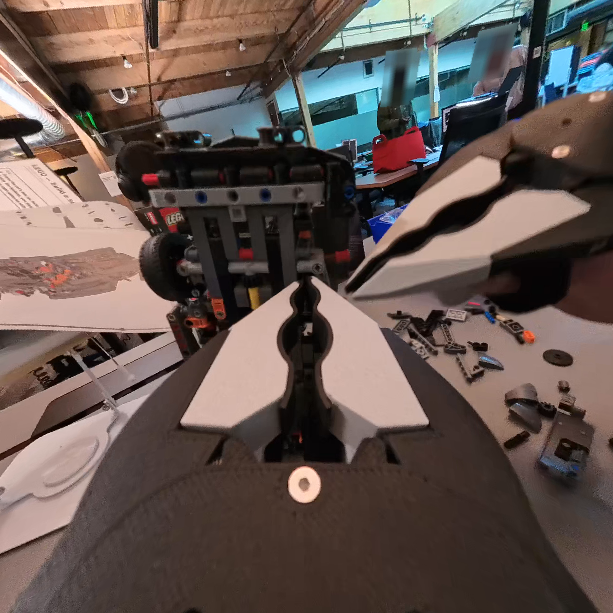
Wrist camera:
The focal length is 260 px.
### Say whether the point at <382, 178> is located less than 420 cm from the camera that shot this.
Yes

